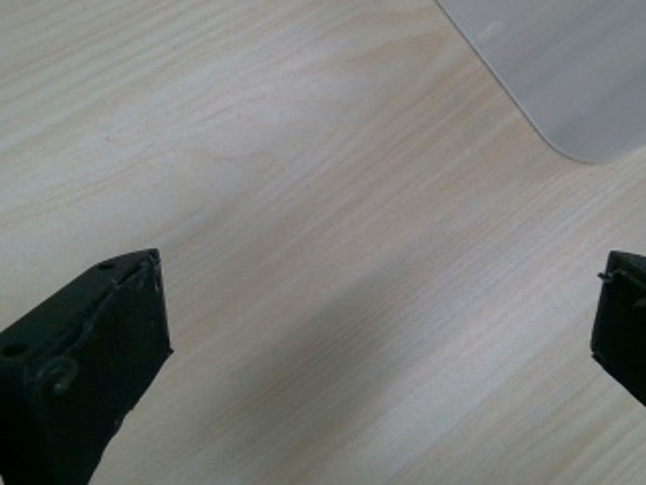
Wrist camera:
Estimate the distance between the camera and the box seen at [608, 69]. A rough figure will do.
20 cm

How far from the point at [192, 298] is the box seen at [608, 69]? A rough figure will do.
21 cm

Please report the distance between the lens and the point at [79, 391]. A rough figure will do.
7 cm

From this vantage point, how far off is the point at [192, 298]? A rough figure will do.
17 cm

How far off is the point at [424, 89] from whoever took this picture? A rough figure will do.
19 cm

